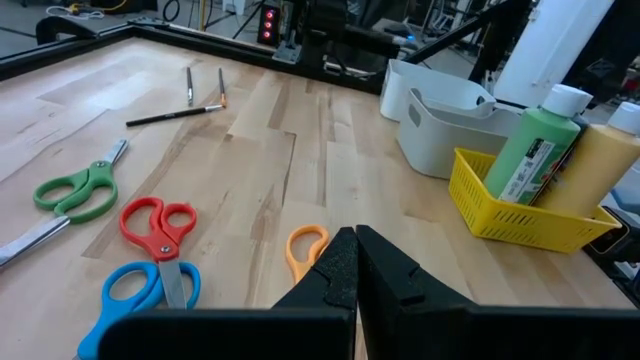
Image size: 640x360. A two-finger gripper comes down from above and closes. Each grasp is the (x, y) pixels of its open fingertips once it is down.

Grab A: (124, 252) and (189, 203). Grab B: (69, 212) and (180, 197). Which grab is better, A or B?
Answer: A

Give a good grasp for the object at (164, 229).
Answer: [[110, 246], [198, 204]]

